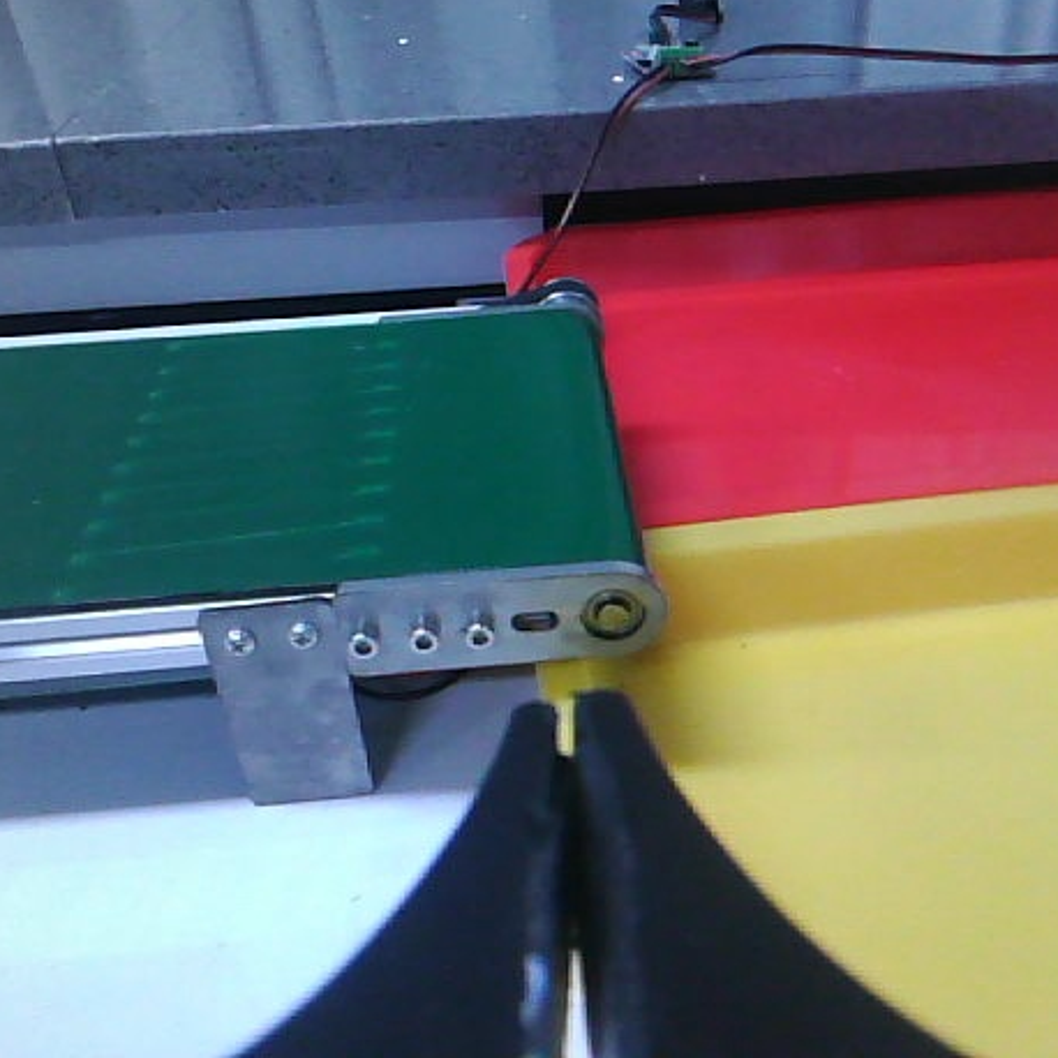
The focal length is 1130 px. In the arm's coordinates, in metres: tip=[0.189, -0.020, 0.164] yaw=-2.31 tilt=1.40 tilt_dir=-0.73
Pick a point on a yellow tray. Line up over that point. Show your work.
Yellow tray: at (992, 728)
Where the gripper would land: below the picture
Gap right in the picture ≈ 0.106 m
Gap up in the picture ≈ 0.155 m
Picture right, in the arm's axes = (cos(yaw), sin(yaw)) = (cos(-2.31), sin(-2.31)) = (-0.674, -0.739)
Picture up, in the arm's axes = (-sin(yaw), cos(yaw)) = (0.739, -0.674)
Move = gap right × picture right + gap up × picture up = 0.106 × (-0.674, -0.739) + 0.155 × (0.739, -0.674) = (0.043, -0.183) m
New position = tip + move = (0.189, -0.020) + (0.043, -0.183) = (0.232, -0.203) m
Length of the move = √(0.043² + (-0.183)²) = 0.188 m
Lined up to begin with (within 0.02 m)? 0.188 ≥ 0.02, so no
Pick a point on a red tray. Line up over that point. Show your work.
Red tray: at (904, 347)
Where the gripper would land: below the picture
Gap right in the picture ≈ 0.143 m
Gap up in the picture ≈ 0.388 m
Picture right, in the arm's axes = (cos(yaw), sin(yaw)) = (cos(-2.31), sin(-2.31)) = (-0.674, -0.739)
Picture up, in the arm's axes = (-sin(yaw), cos(yaw)) = (0.739, -0.674)
Move = gap right × picture right + gap up × picture up = 0.143 × (-0.674, -0.739) + 0.388 × (0.739, -0.674) = (0.190, -0.367) m
New position = tip + move = (0.189, -0.020) + (0.190, -0.367) = (0.379, -0.387) m
Length of the move = √(0.190² + (-0.367)²) = 0.413 m
Lined up to begin with (within 0.02 m)? 0.413 ≥ 0.02, so no
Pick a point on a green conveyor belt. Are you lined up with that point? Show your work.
Green conveyor belt: at (26, 479)
Where the gripper would land: below the picture
Gap right in the picture ≈ -0.161 m
Gap up in the picture ≈ 0.198 m
Picture right, in the arm's axes = (cos(yaw), sin(yaw)) = (cos(-2.31), sin(-2.31)) = (-0.674, -0.739)
Picture up, in the arm's axes = (-sin(yaw), cos(yaw)) = (0.739, -0.674)
Move = gap right × picture right + gap up × picture up = -0.161 × (-0.674, -0.739) + 0.198 × (0.739, -0.674) = (0.255, -0.014) m
New position = tip + move = (0.189, -0.020) + (0.255, -0.014) = (0.444, -0.034) m
Length of the move = √(0.255² + (-0.014)²) = 0.255 m
Lined up (within 0.02 m)? 0.255 ≥ 0.02, so no
